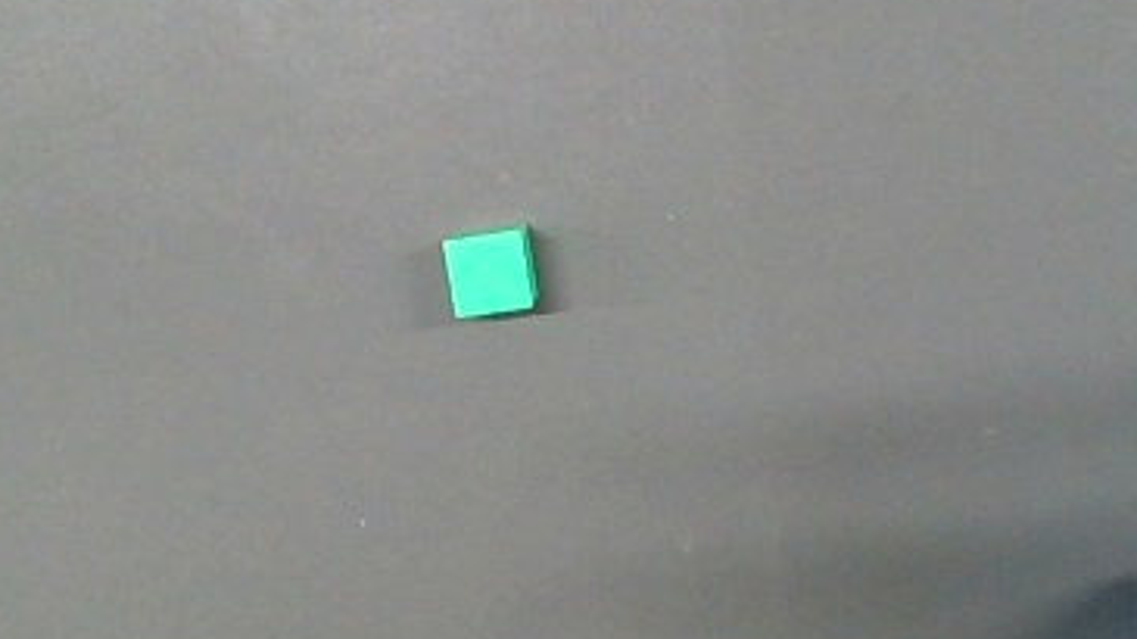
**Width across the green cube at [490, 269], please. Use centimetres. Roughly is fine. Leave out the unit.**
4

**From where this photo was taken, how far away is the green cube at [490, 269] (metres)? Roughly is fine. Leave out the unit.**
0.54

